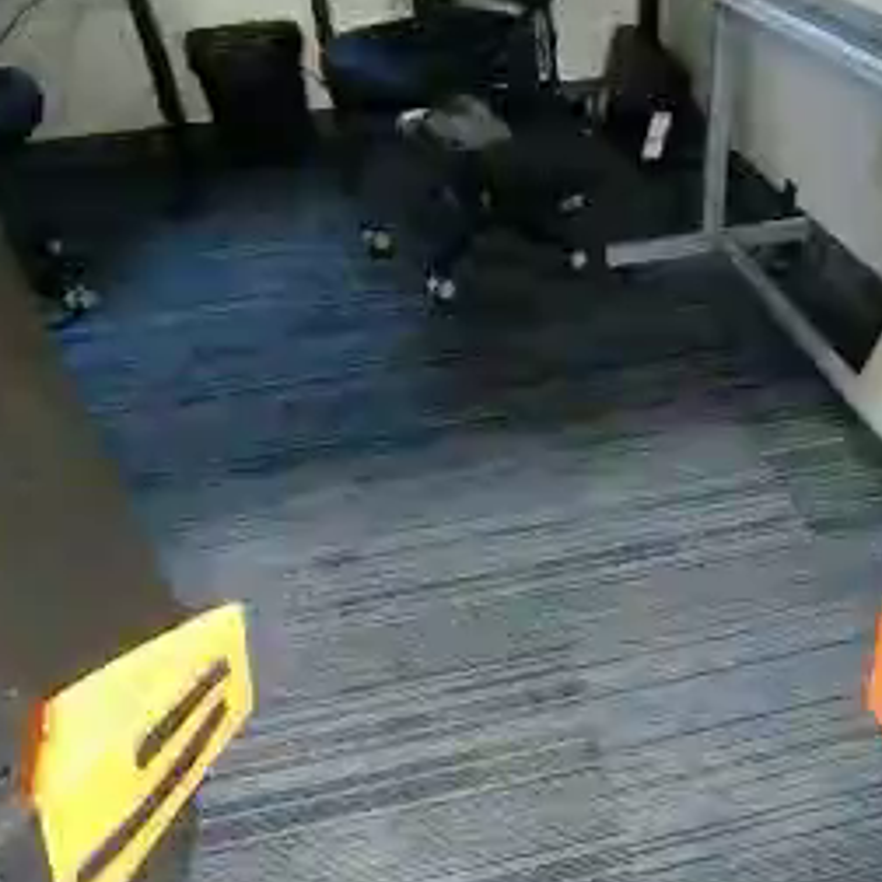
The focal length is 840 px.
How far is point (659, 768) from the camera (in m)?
1.105
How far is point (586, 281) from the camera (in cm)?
212.4
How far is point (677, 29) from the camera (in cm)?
287.3
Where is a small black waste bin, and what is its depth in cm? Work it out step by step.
Position in the image: (243, 61)
Edges: (209, 97), (303, 87)
Apparent span = sqrt((303 - 209)^2 + (97 - 87)^2) = 95 px
True span: about 30.3 cm
Distance = focal length * true span / apparent span = 840 * 30.3 / 95 = 267.9 cm
